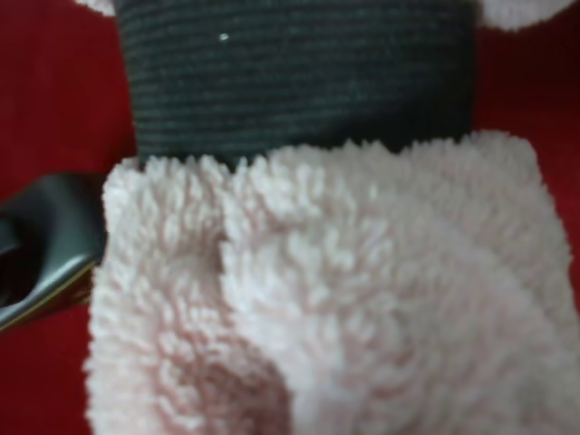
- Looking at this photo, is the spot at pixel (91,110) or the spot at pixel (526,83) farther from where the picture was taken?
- The spot at pixel (91,110)
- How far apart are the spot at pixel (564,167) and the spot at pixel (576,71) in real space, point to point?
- 4.2 centimeters
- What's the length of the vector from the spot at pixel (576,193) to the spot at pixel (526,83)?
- 5.3 centimeters
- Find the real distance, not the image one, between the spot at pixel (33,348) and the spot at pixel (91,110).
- 13.9 centimeters
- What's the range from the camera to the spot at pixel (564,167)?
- 24.0 centimeters
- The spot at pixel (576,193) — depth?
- 23.9 centimeters
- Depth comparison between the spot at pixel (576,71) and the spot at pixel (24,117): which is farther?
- The spot at pixel (24,117)
